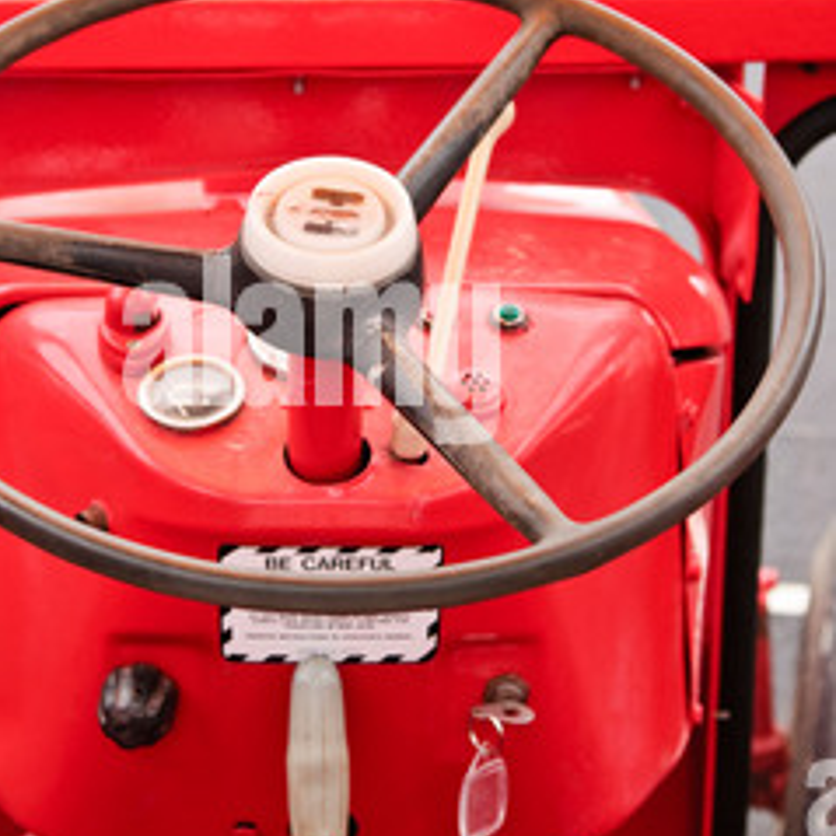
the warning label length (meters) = 0.10
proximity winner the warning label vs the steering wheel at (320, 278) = steering wheel
